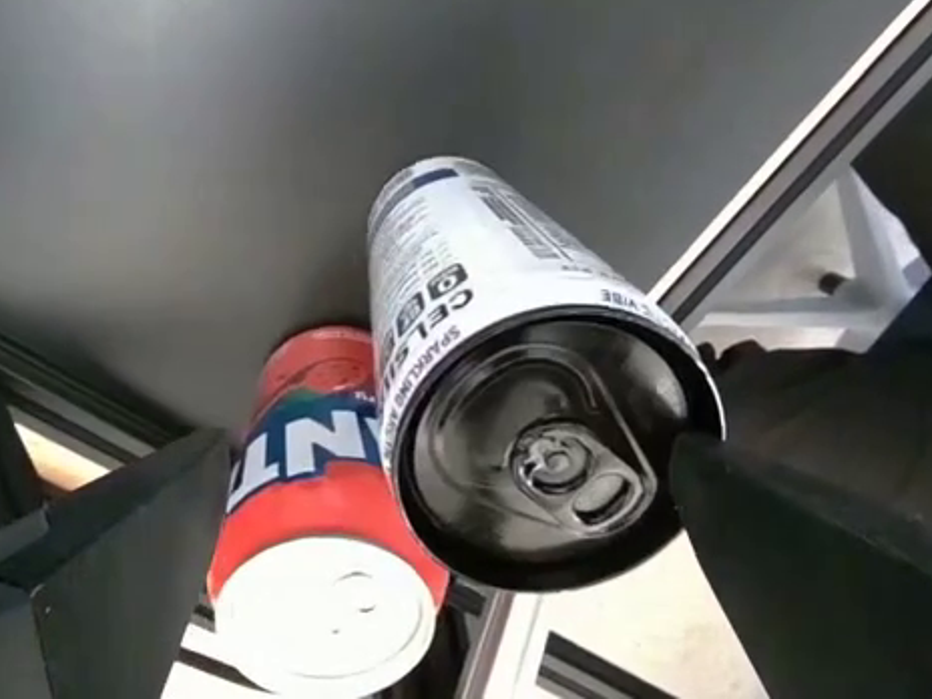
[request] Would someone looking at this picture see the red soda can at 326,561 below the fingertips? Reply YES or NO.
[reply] YES
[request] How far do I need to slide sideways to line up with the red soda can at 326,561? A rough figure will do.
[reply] 1 inch left
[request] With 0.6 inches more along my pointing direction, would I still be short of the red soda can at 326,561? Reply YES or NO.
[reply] YES
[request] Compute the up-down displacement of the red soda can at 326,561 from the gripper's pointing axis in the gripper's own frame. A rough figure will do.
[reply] 2 inches down
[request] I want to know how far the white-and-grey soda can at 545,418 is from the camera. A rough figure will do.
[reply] 4 inches
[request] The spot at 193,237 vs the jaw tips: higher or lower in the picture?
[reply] higher
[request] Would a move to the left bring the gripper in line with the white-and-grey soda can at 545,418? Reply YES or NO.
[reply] NO
